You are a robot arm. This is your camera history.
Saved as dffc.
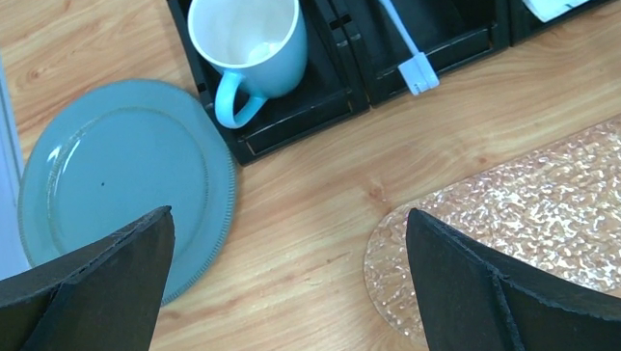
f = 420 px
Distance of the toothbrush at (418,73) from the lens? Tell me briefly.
Somewhere near 12.5 inches.
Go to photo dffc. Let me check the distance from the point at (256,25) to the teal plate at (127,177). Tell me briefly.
Close to 7.4 inches.
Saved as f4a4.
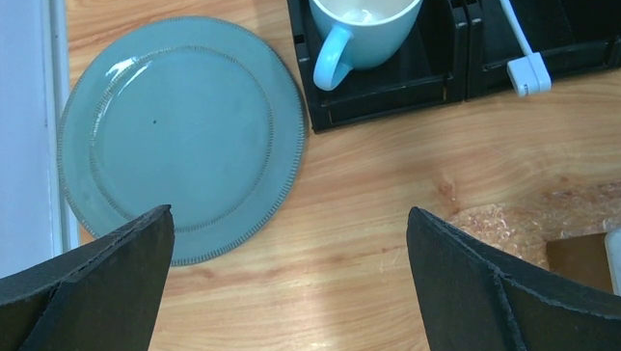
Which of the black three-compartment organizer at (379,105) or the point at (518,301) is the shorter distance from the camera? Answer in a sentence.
The nearer one is the point at (518,301).
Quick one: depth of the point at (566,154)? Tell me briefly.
About 13.5 inches.
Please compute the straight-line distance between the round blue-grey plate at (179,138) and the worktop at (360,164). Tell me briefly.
Straight line: 6.3 inches.
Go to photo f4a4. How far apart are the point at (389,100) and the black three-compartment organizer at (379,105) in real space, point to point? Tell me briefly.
Straight line: 0.3 inches.
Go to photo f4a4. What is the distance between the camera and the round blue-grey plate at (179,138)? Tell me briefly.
Maybe 14.4 inches.
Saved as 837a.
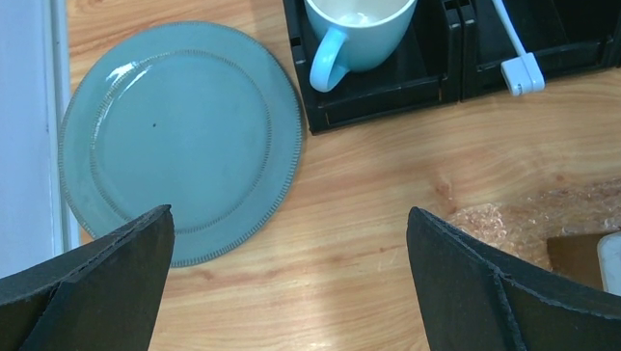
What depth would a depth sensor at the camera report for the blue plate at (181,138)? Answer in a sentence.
It's about 14.6 inches away.
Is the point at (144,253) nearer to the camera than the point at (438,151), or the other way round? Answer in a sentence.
It looks like the point at (144,253) is nearer.
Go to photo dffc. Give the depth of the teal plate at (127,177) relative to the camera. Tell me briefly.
15.5 inches from the camera.
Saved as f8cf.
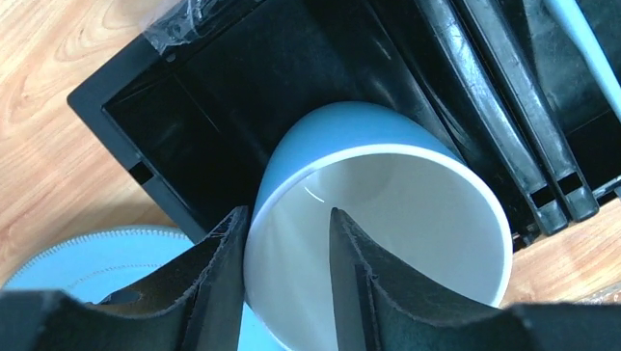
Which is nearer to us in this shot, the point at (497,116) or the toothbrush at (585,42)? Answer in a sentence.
The point at (497,116) is nearer.
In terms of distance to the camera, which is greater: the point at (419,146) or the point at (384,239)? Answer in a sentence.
The point at (384,239) is farther.
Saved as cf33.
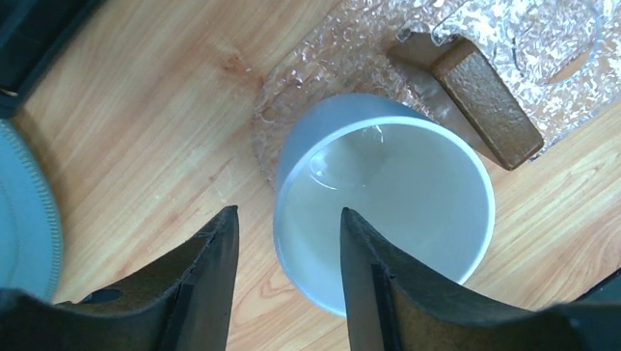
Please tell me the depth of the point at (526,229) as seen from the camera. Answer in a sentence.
It's 11.3 inches away.
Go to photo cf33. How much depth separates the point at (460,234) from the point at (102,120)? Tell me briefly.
About 2.6 inches.
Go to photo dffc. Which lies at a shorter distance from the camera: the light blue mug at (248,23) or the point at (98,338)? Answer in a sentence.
The point at (98,338) is nearer.
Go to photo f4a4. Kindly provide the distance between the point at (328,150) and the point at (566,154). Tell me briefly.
Roughly 7.6 inches.
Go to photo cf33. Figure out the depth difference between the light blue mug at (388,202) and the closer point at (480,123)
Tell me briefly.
Roughly 2.3 inches.
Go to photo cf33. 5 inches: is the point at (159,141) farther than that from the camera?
yes
